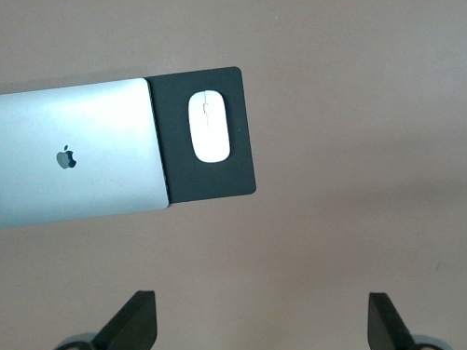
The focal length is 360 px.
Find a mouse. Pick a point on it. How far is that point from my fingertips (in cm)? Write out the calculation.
Where the fingertips would meet: at (261, 310), depth ≈ 16.4 cm
Mouse: at (208, 126), depth ≈ 58.2 cm
Ahead = object depth − fingertip depth = 58.2 − 16.4 = 41.8 cm
Right of the fingertips ≈ -11.2 cm
Down from the fingertips ≈ -14.0 cm
Distance = √(ahead² + right² + down²) = √(41.8² + (-11.2)² + (-14.0)²) = 45.5 cm
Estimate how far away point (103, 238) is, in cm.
61.5
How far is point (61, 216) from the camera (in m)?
0.600
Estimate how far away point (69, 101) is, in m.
0.566
